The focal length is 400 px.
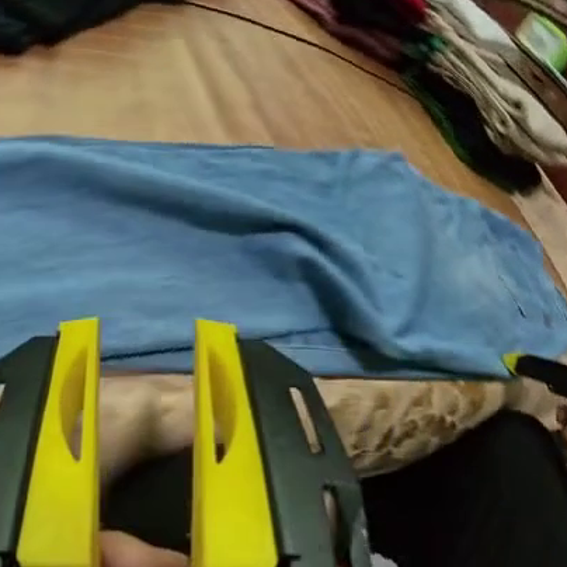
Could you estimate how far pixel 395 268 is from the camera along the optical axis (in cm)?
66.3

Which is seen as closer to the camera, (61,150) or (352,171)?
(61,150)

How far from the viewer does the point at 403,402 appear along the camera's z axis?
582 millimetres

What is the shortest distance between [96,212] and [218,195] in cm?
15.8

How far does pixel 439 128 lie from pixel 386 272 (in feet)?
3.754

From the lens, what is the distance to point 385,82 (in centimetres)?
148.0

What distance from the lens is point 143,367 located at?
14.52 inches

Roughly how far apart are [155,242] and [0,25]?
1.774 feet

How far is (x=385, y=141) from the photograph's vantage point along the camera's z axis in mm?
1090

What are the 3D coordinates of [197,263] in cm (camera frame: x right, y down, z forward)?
(-10.2, -2.5, 47.3)

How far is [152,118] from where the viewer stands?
0.625m

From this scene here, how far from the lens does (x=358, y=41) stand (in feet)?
5.128

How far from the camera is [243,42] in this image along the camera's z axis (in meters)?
1.020

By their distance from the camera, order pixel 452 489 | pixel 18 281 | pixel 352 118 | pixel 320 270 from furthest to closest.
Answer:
1. pixel 352 118
2. pixel 452 489
3. pixel 320 270
4. pixel 18 281

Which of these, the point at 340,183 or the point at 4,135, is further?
the point at 340,183

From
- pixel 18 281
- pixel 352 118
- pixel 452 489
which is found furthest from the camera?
pixel 352 118

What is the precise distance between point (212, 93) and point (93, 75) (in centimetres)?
24.3

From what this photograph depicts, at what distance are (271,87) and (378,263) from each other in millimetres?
533

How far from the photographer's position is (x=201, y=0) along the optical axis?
1.099 metres

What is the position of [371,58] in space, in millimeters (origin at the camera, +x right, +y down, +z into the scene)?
(430, -945, 1602)

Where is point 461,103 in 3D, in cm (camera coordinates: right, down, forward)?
(72.7, -68.7, 145.5)

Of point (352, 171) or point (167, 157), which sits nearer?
point (167, 157)

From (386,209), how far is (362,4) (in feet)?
3.793
